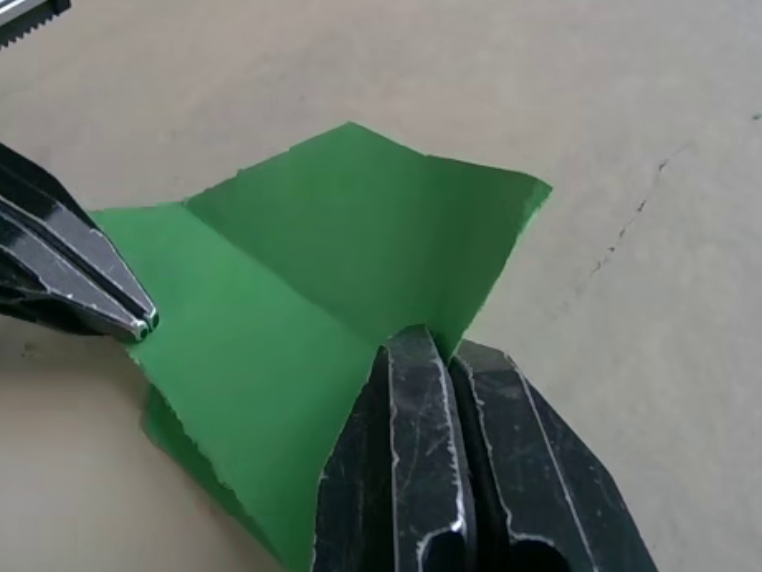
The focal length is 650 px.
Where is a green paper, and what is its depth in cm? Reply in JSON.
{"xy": [280, 273], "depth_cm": 13.9}
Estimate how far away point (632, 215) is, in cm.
12.7
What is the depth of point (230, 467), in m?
0.118
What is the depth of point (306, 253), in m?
0.137
